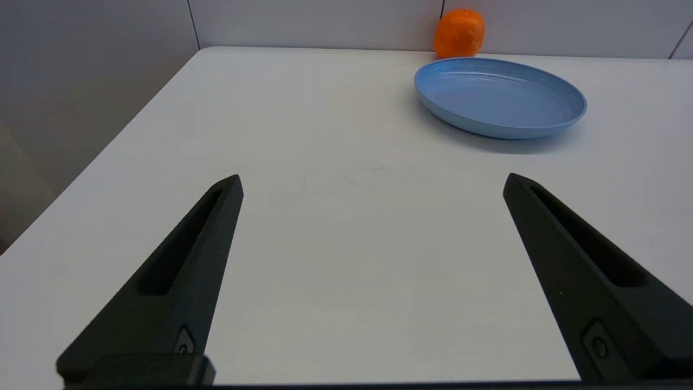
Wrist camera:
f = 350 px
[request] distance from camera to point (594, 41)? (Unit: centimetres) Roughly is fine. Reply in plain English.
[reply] Roughly 58 centimeters.
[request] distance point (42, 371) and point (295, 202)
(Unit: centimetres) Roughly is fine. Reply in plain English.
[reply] My estimate is 19 centimeters.
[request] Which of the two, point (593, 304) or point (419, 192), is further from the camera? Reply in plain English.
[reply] Point (419, 192) is further away.
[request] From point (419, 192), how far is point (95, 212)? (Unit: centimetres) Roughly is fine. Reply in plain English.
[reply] Straight line: 27 centimeters.
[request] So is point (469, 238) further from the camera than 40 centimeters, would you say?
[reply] no
